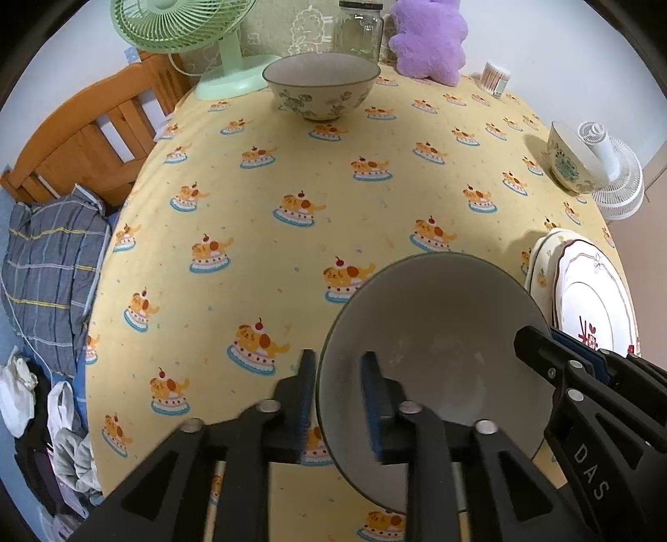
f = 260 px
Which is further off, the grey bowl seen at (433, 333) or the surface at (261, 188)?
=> the surface at (261, 188)
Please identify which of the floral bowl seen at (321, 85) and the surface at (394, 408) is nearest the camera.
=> the surface at (394, 408)
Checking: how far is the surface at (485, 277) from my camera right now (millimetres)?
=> 119 mm
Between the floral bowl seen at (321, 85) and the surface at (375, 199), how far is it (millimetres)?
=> 122 mm
